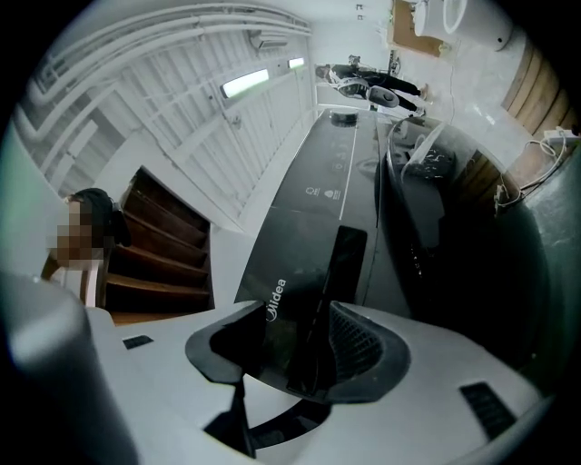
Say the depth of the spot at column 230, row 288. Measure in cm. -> I'd say 163.7cm.
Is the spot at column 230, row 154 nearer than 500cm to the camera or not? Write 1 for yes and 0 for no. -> 1
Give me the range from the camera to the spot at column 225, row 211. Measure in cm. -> The camera is 210.6cm from the spot at column 225, row 211.
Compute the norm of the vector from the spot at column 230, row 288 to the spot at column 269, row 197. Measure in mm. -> I'd say 2766mm.
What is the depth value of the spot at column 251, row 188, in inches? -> The camera is 118.7in from the spot at column 251, row 188.
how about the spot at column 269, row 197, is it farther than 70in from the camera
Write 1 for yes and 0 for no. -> 1
